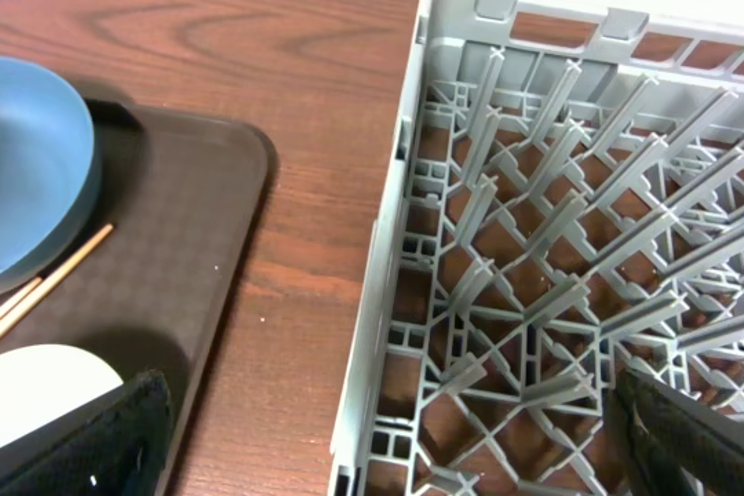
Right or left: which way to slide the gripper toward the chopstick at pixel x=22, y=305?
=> Left.
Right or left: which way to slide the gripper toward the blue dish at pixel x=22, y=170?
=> Left.
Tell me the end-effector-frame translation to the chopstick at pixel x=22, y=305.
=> Left by 247 mm; down by 91 mm; forward by 185 mm.
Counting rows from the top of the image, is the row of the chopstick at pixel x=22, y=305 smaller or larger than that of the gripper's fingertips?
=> Smaller.
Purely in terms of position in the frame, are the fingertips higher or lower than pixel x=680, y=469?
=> Higher.
